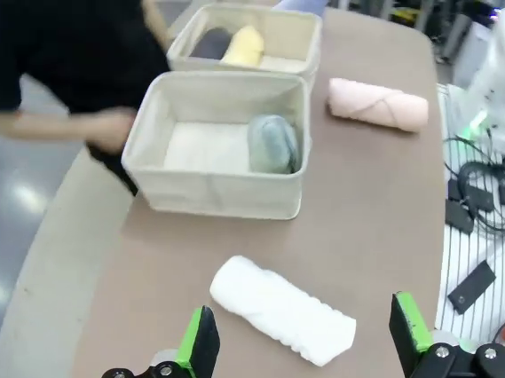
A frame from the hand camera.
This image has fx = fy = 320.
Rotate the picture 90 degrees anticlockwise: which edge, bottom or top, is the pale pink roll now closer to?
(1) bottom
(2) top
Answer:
2
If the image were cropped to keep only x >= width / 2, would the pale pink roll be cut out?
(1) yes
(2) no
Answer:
2
